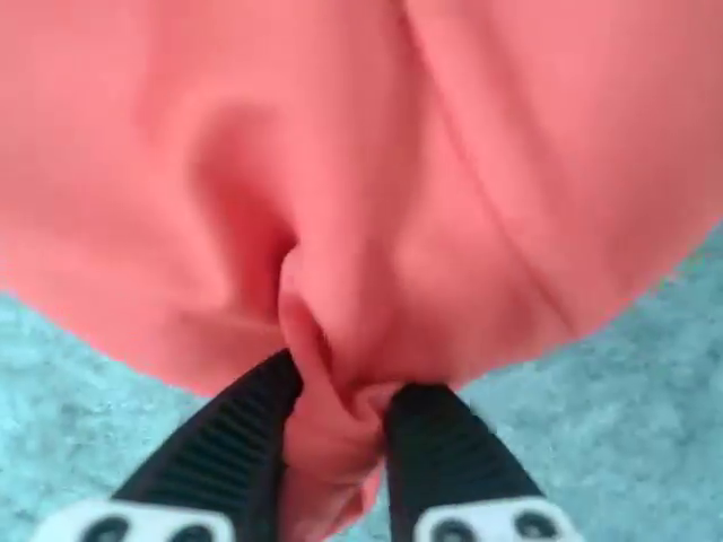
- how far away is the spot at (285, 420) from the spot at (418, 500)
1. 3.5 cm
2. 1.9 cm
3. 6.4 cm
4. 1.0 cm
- 1
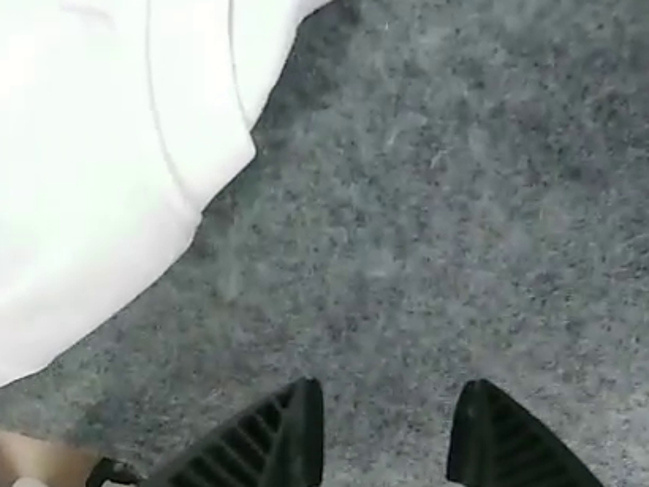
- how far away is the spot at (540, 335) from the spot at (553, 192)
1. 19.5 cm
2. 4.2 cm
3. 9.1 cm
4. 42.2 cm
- 2
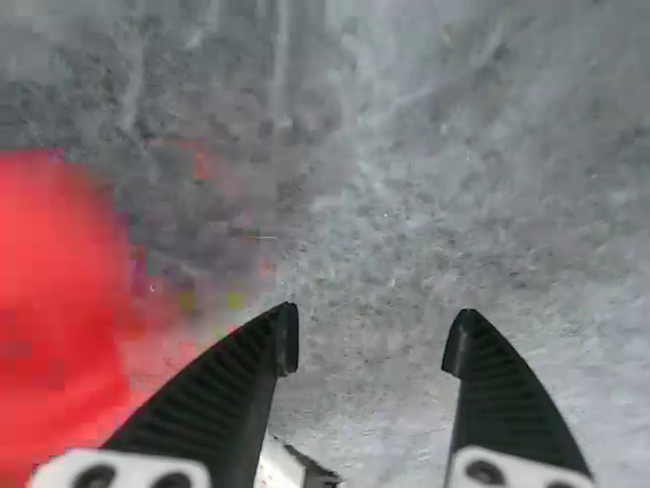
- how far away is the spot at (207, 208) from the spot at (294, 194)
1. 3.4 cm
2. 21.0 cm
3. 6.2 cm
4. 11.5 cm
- 1
